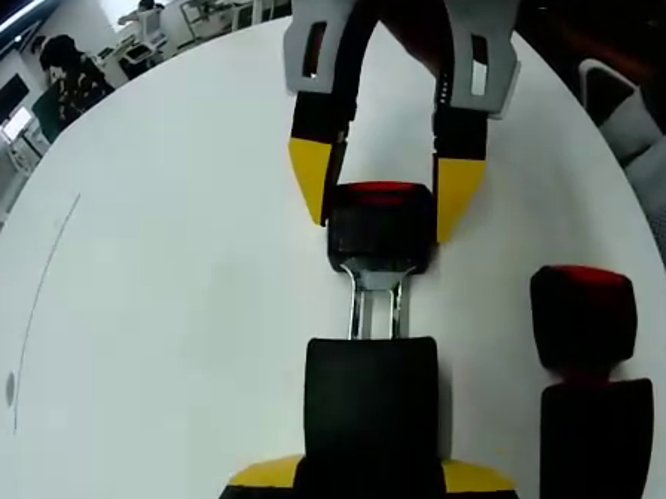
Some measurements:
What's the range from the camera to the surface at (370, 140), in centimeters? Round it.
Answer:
21 centimeters
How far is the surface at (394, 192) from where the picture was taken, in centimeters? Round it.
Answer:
15 centimeters
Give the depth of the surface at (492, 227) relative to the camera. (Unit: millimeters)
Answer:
156 millimeters
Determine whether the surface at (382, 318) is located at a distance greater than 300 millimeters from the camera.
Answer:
no
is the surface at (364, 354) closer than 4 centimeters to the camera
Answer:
no
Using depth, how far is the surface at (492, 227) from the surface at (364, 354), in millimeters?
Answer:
104 millimeters
